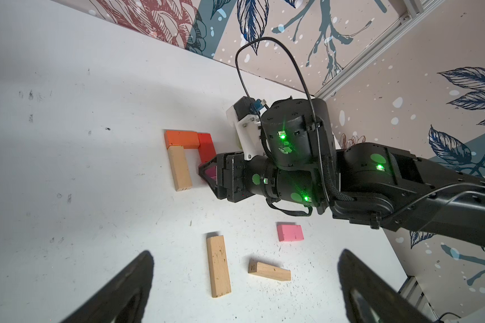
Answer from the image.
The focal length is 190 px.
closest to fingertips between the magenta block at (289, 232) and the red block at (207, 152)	The red block
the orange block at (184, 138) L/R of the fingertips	Left
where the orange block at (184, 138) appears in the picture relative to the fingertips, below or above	Above
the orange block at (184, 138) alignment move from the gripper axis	Left by 0.112 m, down by 0.054 m
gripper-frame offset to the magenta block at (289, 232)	Right by 0.095 m, down by 0.233 m, forward by 0.218 m
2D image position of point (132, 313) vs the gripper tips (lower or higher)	Lower
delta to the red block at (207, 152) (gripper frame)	Left by 0.072 m, down by 0.083 m, forward by 0.267 m
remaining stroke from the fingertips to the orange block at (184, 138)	0.266 m
